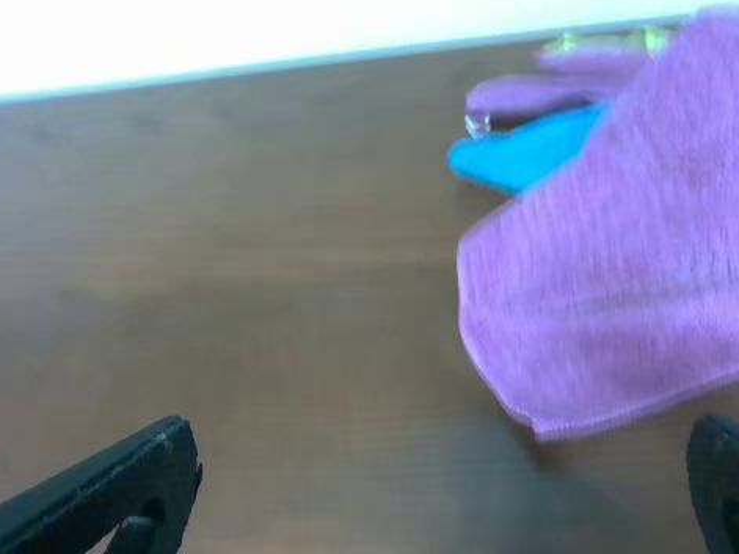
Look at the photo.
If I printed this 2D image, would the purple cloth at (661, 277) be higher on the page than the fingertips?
Yes.

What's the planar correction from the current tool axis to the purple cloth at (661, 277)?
It's 11.0 centimeters right and 3.6 centimeters down in the gripper's frame.

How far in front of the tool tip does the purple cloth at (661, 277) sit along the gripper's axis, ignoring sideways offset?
About 15.4 centimeters along the axis.

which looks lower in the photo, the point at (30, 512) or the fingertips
In the photo, the point at (30, 512) appears lower than the fingertips.

